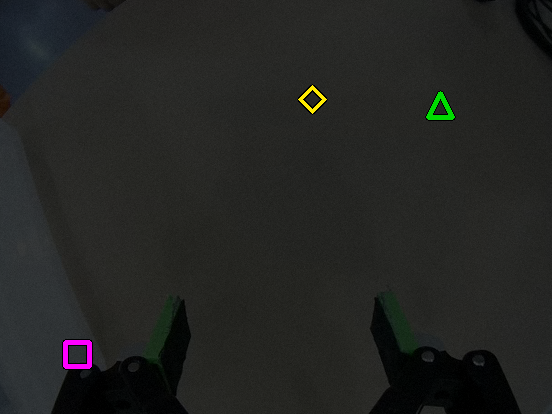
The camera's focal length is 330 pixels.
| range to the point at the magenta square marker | 8.2 in |
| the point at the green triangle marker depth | 9.5 in |
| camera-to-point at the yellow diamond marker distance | 10.1 in |
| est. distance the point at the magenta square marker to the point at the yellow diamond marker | 10.8 in |
